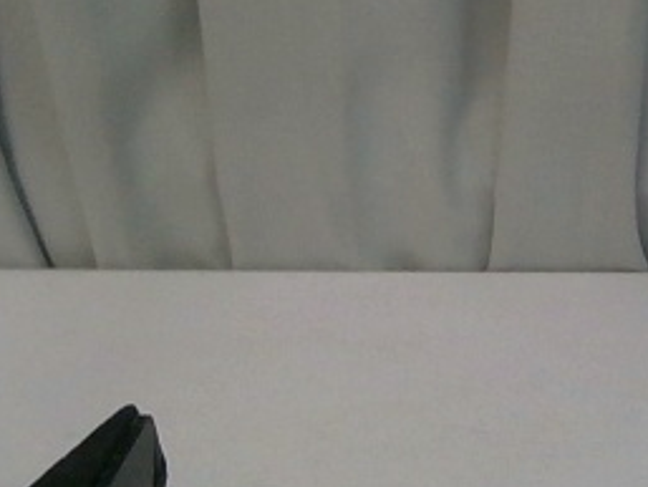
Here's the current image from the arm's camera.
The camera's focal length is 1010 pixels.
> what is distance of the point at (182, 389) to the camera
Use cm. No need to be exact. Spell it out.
Fifty centimetres.
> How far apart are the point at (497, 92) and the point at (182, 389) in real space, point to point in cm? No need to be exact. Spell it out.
Twenty-one centimetres.
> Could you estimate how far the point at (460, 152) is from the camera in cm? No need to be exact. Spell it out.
Fifty centimetres.
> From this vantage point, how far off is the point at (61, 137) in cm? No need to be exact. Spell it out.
Fifty-three centimetres.
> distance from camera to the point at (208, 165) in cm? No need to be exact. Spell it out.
Fifty-three centimetres.
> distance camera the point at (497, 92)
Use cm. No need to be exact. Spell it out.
Forty-seven centimetres.
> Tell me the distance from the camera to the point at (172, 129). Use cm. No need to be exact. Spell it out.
Fifty-one centimetres.
